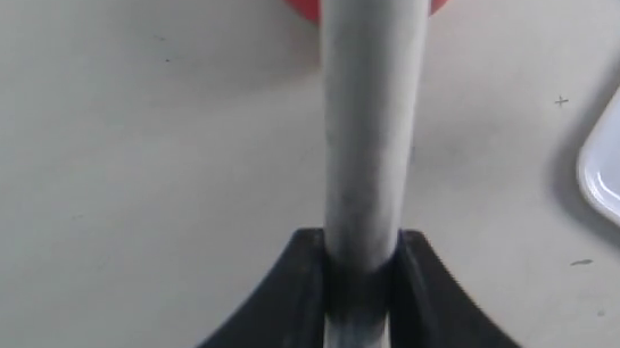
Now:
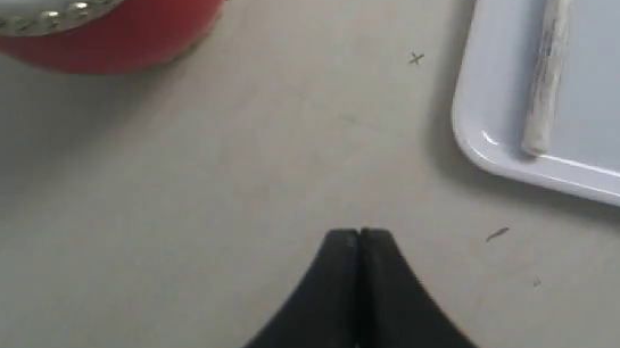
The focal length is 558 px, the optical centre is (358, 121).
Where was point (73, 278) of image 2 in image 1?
[231, 168]
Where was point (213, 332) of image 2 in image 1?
hidden
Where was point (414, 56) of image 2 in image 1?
[560, 99]
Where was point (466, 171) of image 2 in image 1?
[573, 203]
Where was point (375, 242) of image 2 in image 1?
on the gripper
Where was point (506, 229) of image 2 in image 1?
[590, 261]
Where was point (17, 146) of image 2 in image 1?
[225, 50]
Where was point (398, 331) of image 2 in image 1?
on the gripper
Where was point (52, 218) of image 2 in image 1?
[232, 116]
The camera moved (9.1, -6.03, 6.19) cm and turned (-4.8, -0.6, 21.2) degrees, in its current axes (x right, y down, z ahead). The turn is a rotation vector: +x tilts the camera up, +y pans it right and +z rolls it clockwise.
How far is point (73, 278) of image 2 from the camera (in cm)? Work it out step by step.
Same point in image 1: (231, 168)
Lens distortion: small
Without the rotation = (231, 168) rotated by (4.8, 0.6, -21.2) degrees = (255, 163)
Parallax in x = 255 − 73 = 182 px
Pixels from centre = 255 − 358 = -103 px
Depth = (focal length × move right − pixels from centre × move ahead) / parallax = (558 × 9.1 − (-103) × 6.19) / 182 = (5077.8 − (-637.57)) / 182 = 5715.37 / 182 = 31.4 cm
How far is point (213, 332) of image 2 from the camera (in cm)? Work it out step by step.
Same point in image 1: hidden, so can't triangulate
Estimated depth ≈ 31.5 cm
